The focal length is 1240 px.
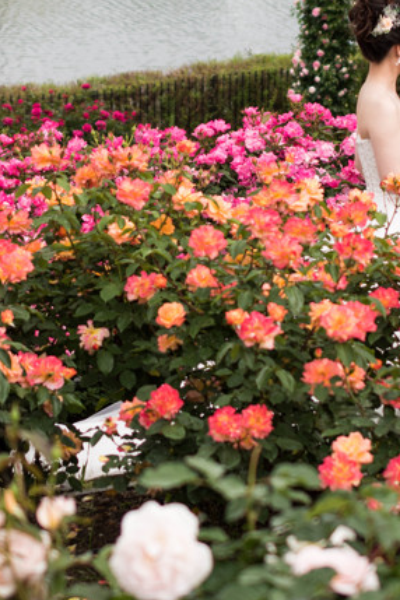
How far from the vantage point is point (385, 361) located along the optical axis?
3381 mm

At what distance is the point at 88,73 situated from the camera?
43.8 feet

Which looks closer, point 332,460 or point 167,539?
point 167,539

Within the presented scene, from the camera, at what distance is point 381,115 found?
16.2ft

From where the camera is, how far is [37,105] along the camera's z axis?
27.7 ft

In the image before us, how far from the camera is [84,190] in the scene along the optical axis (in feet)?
12.5

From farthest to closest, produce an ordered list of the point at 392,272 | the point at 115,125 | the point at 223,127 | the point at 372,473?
1. the point at 115,125
2. the point at 223,127
3. the point at 392,272
4. the point at 372,473

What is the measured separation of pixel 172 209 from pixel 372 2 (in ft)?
5.65

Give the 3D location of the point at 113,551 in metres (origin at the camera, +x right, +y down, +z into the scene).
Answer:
(-0.10, 0.29, 1.47)

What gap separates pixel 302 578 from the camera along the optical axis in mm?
1450

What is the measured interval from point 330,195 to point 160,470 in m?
4.91

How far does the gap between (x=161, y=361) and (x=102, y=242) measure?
1.55ft

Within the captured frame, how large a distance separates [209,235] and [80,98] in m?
6.11

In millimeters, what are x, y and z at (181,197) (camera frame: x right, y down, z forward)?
(-54, -293, 3538)

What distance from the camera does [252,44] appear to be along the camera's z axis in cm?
1455

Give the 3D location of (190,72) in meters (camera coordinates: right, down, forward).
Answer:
(-0.08, -1.88, 10.14)

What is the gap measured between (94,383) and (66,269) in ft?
1.17

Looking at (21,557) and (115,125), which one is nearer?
(21,557)

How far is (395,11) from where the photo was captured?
4851mm

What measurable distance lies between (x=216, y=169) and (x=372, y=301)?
355 centimetres

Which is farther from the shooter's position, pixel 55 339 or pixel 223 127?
pixel 223 127

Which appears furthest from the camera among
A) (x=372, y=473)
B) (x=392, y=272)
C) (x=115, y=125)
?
(x=115, y=125)

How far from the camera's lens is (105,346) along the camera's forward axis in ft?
11.6
